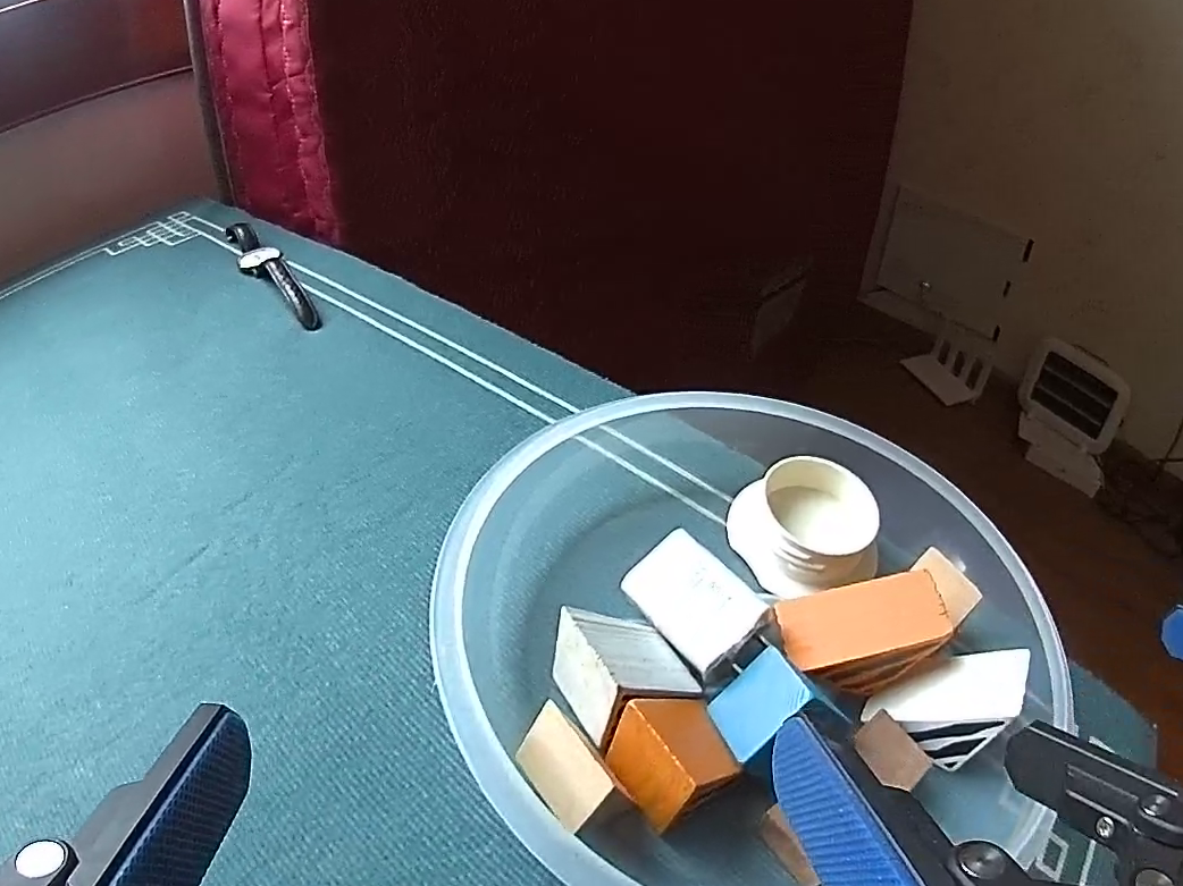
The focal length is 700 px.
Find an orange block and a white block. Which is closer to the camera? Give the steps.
Orange block: pixel (666, 752), depth ~ 16.7 cm
White block: pixel (686, 589), depth ~ 22.0 cm
Comparison: 16.7 < 22.0
Answer: orange block
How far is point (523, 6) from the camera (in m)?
0.441
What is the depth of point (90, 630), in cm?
22.6
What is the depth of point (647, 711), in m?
0.175
